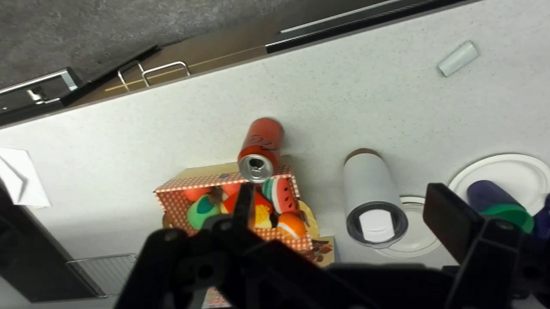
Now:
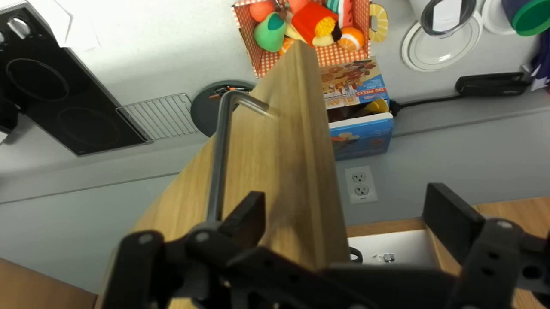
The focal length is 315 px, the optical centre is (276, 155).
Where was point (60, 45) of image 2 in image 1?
[14, 203]
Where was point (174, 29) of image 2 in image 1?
[120, 196]
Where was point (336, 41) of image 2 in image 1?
[274, 227]
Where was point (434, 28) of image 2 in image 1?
[365, 237]
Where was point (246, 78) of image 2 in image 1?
hidden
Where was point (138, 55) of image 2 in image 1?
[87, 216]
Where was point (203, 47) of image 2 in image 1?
[149, 214]
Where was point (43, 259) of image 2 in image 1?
out of view
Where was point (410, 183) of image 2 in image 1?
out of view
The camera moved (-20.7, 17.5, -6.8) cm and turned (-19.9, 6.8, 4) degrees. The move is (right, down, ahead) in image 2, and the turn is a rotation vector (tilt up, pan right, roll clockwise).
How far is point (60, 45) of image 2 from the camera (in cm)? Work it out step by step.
In image 1: (14, 203)
Lens distortion: small
Without the rotation = (14, 203) rotated by (19.9, -6.8, -4) degrees = (-55, 113)
Disparity in x = -55 - 60 = -115 px
Pixels from centre = -55 - 276 = -331 px
Depth = (focal length * move right - pixels from centre * move ahead) / disparity = (315 * (-20.7) - (-331) * (-6.8)) / (-115) = (-6520.5 - 2250.8) / (-115) = -8771.3 / (-115) = 76.3 cm
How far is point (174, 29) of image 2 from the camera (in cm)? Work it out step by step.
In image 1: (120, 196)
Lens distortion: small
Without the rotation = (120, 196) rotated by (19.9, -6.8, -4) degrees = (68, 97)
Disparity in x = 68 - 174 = -106 px
Pixels from centre = 68 - 276 = -208 px
Depth = (focal length * move right - pixels from centre * move ahead) / disparity = (315 * (-20.7) - (-208) * (-6.8)) / (-106) = (-6520.5 - 1414.4) / (-106) = -7934.9 / (-106) = 74.9 cm
